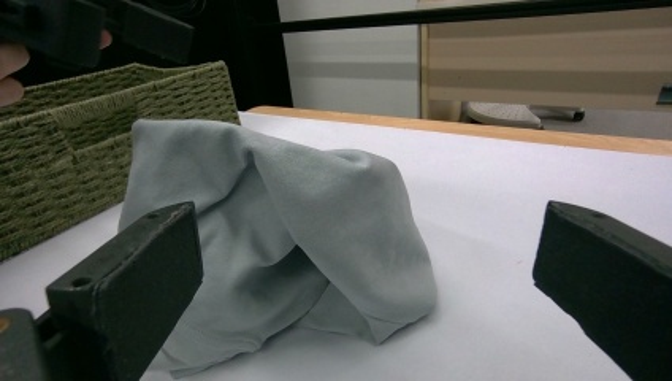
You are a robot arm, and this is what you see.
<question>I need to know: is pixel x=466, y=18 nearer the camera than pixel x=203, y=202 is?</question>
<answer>No.</answer>
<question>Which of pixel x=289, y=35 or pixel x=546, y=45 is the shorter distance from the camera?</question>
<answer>Pixel x=546, y=45.</answer>
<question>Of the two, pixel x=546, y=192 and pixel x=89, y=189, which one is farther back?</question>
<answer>Pixel x=89, y=189.</answer>
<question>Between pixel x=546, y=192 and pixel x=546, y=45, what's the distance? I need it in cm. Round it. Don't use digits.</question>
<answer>One hundred twenty centimetres.</answer>
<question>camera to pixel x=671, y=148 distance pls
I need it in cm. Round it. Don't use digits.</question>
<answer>Forty centimetres.</answer>
